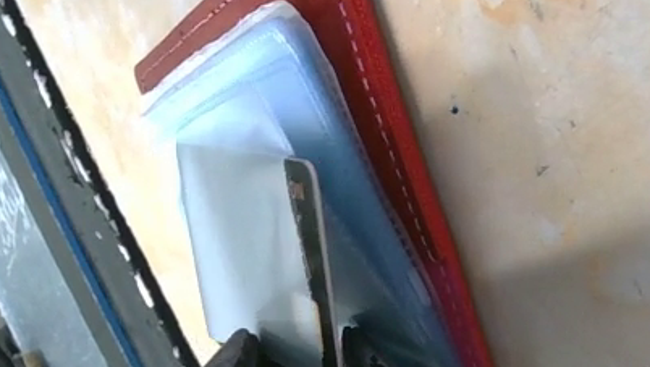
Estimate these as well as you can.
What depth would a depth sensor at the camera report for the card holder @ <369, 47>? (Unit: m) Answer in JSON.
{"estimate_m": 0.111}
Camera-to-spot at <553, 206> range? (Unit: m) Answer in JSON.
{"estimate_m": 0.097}
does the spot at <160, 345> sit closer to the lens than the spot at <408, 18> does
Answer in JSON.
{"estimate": false}
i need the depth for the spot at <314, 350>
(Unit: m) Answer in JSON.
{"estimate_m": 0.124}
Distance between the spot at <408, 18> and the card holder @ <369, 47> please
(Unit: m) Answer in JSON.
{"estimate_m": 0.008}
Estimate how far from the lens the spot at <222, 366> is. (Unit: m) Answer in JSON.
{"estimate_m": 0.115}
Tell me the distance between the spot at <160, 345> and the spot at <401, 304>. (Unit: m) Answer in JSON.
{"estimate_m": 0.197}
